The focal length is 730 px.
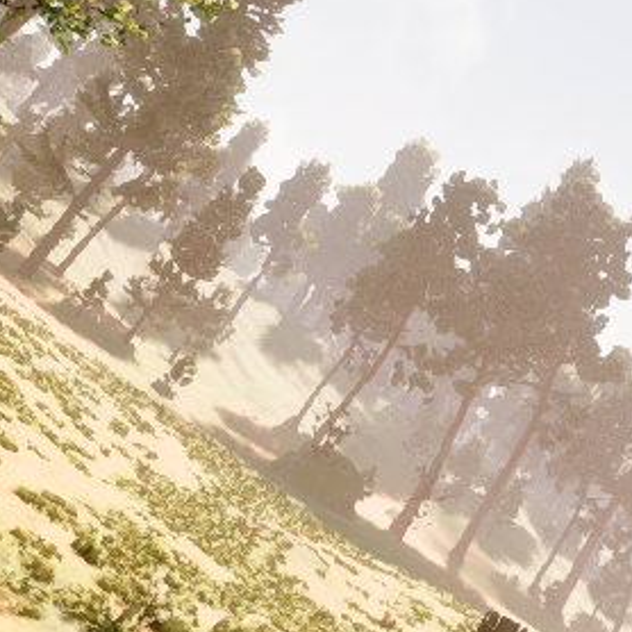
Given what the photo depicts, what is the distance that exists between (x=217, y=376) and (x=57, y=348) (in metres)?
46.0

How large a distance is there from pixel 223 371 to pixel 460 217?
1228 inches

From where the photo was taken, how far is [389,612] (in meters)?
21.2

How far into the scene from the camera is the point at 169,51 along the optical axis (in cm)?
4629

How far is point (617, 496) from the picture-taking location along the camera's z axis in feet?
258

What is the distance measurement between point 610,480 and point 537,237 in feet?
94.1

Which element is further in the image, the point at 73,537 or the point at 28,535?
the point at 73,537

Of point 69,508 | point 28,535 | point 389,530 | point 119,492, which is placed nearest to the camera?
point 28,535

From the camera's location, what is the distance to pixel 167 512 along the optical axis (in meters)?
20.1

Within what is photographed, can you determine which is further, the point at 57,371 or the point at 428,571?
the point at 428,571

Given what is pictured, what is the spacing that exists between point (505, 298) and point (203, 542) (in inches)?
1774

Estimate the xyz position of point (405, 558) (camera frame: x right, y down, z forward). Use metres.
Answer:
(6.16, 15.82, 50.52)

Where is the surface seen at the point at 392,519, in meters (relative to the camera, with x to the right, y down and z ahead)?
(7.11, 17.97, 68.19)

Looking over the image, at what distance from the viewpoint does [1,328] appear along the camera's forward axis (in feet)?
82.5

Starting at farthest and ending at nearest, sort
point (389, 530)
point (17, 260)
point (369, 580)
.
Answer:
1. point (389, 530)
2. point (17, 260)
3. point (369, 580)

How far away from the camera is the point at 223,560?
19.2 m

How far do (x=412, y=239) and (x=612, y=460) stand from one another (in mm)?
35553

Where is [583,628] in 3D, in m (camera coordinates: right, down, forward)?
(28.68, 32.67, 80.43)

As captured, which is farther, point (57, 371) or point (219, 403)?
point (219, 403)

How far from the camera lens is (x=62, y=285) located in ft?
183

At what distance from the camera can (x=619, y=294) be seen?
225 ft

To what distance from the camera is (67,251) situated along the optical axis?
7198cm

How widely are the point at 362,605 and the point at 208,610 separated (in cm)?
991
